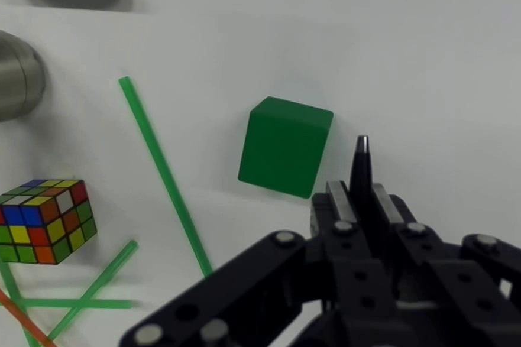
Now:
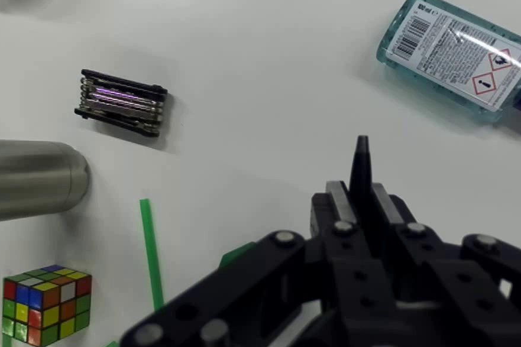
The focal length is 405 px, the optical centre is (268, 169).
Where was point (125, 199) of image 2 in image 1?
[96, 84]
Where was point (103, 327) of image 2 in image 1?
[113, 231]
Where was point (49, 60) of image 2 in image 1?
out of view
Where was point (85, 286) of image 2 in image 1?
[80, 193]
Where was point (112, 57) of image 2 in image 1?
out of view
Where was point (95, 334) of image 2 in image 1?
[106, 239]
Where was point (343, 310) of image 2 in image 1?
on the gripper
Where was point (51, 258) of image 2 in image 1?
[28, 173]
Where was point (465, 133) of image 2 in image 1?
out of view
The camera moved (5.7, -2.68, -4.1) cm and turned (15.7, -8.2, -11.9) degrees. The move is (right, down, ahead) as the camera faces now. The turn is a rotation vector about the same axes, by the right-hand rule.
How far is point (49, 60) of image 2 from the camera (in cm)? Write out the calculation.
Same point in image 1: out of view, so can't triangulate
Estimated depth ≈ 41.8 cm
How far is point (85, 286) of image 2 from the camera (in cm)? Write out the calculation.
Same point in image 1: (80, 193)
Lens distortion: small
With the camera's turn undone = (80, 193) rotated by (-15.7, 8.2, 11.9) degrees = (128, 270)
Parallax in x = 128 - 85 = 43 px
Pixels from centre = 128 - 268 = -140 px
Depth = (focal length * move right - pixels from centre * move ahead) / parallax = (405 * 5.7 - (-140) * (-4.1)) / 43 = (2308.5 - 574) / 43 = 1734.5 / 43 = 40.3 cm
